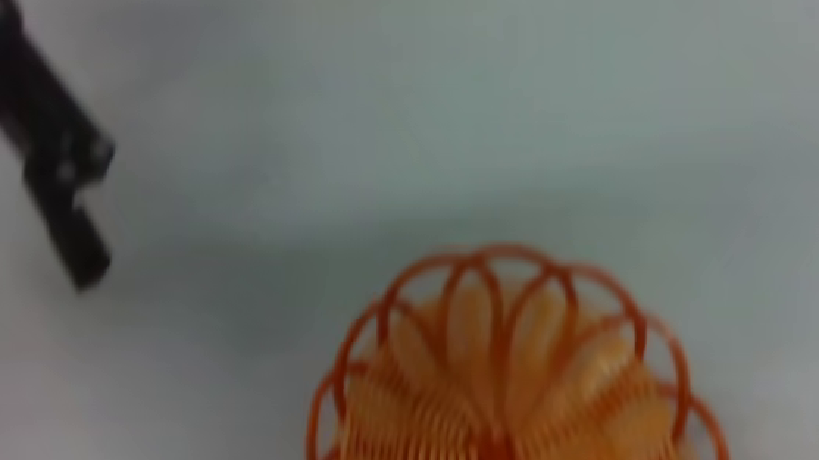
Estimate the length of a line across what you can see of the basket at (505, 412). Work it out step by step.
True span ≈ 13.7 cm
Edges: (310, 411), (707, 411)
Span in the image = 707 - 310 = 397 px
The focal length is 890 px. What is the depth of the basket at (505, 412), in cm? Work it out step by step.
Distance from the camera = focal length × true span / span in the image = 890 × 13.7 / 397 = 30.7 cm
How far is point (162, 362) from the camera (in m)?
0.312
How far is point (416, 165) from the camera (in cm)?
35.5
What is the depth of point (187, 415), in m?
0.303
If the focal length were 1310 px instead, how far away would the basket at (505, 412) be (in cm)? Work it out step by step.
Distance from the camera = focal length × true span / span in the image = 1310 × 13.7 / 397 = 45.2 cm
